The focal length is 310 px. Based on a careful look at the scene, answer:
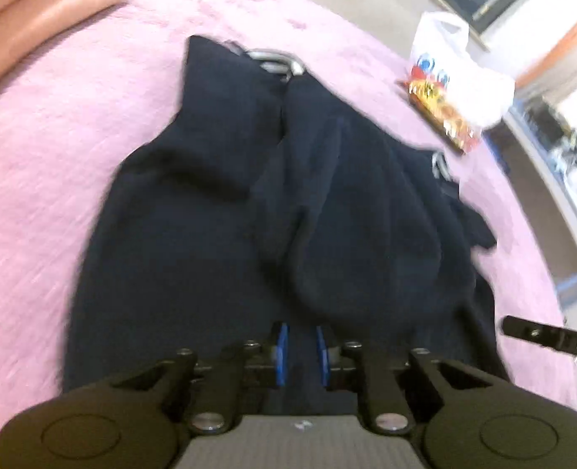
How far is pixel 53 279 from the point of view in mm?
154

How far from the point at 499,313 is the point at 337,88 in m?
0.453

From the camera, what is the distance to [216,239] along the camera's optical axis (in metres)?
0.214

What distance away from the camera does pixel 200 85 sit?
0.267m

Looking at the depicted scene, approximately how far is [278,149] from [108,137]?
158 mm

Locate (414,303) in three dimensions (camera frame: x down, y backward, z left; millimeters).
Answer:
(60, -256, -112)

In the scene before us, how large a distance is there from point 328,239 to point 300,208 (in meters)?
0.034

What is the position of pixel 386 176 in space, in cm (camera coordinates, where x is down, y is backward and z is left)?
(-6.5, -32.8, -10.7)

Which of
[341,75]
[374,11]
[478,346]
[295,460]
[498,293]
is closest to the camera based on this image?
[295,460]

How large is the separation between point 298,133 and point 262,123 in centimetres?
3.8

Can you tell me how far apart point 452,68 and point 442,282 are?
0.859m

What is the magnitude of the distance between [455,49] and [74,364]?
1.190m

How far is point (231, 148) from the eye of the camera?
251 millimetres

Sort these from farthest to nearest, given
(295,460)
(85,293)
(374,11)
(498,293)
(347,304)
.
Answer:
(374,11)
(498,293)
(347,304)
(85,293)
(295,460)

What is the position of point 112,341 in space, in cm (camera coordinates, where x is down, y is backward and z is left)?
(5.9, -14.8, 10.1)

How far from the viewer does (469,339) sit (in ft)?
0.974

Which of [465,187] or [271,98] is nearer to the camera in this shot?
[271,98]

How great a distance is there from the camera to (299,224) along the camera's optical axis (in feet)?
0.808

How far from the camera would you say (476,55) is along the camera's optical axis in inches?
62.86

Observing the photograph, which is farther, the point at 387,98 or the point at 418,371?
the point at 387,98

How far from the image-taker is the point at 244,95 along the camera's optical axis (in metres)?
0.290

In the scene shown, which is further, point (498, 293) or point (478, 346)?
point (498, 293)

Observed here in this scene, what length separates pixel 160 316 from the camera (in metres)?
0.171
